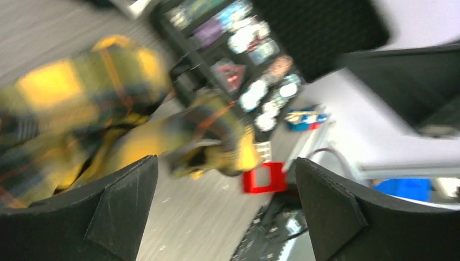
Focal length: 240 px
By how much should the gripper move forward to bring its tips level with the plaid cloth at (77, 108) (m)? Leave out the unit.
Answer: 0.104
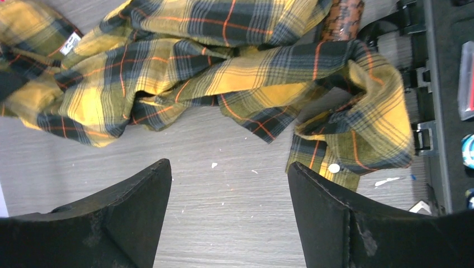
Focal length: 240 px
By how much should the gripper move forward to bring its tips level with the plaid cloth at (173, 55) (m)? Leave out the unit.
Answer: 0.161
